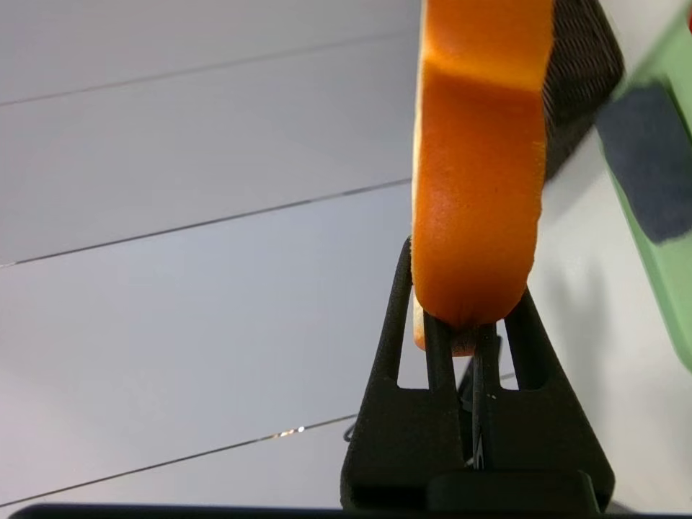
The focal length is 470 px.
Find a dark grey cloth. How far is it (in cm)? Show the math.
Position in the image: (651, 157)
Endpoints: (624, 94), (684, 233)
Apparent size = √((684 − 624)² + (233 − 94)²) = 151 px
True size ≈ 12.3 cm
Depth = focal length × true size / apparent size = 470 × 12.3 / 151 = 38.3 cm
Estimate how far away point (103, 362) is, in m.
0.800
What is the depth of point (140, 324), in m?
0.818
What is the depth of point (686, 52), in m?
0.349
